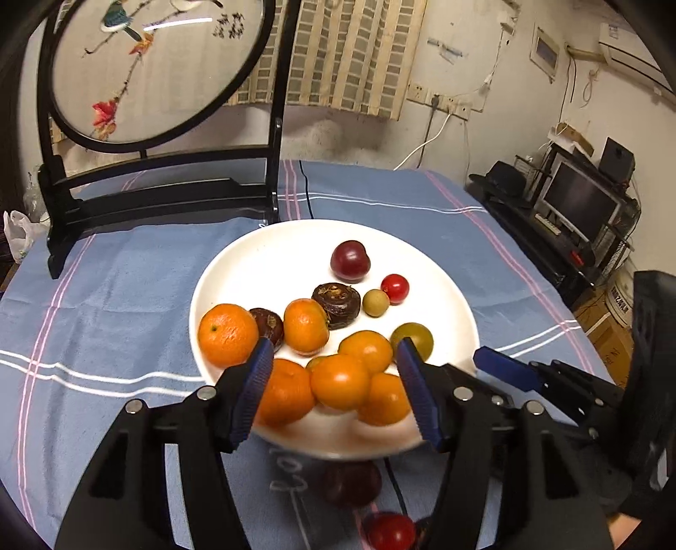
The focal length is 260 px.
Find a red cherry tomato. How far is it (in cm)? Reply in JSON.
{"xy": [395, 288], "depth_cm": 24.8}
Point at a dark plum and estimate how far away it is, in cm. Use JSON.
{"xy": [349, 261], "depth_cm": 25.5}
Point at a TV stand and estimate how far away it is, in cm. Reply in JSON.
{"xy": [522, 227], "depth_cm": 85.5}
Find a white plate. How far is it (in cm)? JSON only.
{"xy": [263, 250], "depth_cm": 26.5}
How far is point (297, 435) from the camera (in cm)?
13.8
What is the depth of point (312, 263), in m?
0.283
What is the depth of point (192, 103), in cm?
21.1
